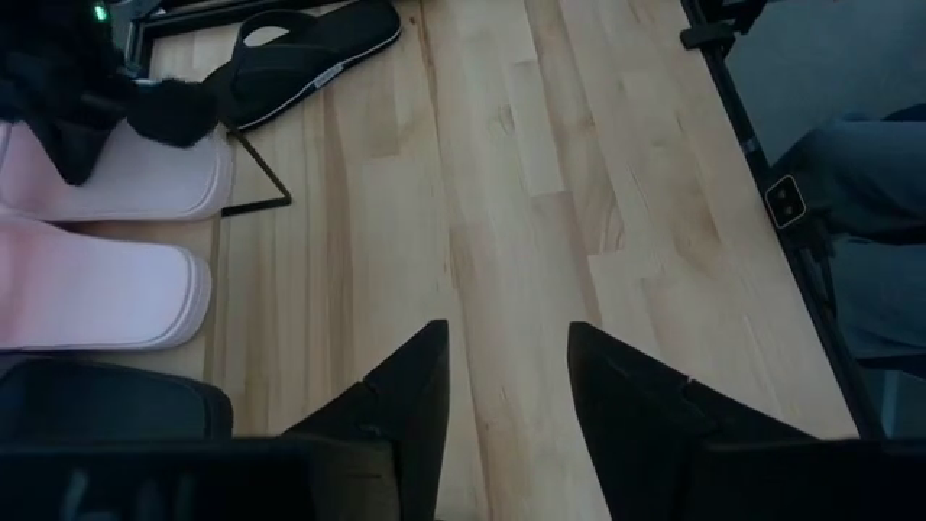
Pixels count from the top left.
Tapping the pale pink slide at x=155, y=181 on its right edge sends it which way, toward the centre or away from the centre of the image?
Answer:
Away from the centre
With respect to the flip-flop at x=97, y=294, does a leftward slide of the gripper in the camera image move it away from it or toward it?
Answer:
Toward it
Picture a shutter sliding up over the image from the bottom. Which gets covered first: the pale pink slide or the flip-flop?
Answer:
The flip-flop
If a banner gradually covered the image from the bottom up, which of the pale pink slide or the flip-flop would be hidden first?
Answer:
The flip-flop
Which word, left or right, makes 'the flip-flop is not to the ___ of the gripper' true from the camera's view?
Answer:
Right
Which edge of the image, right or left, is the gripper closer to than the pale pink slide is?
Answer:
Right
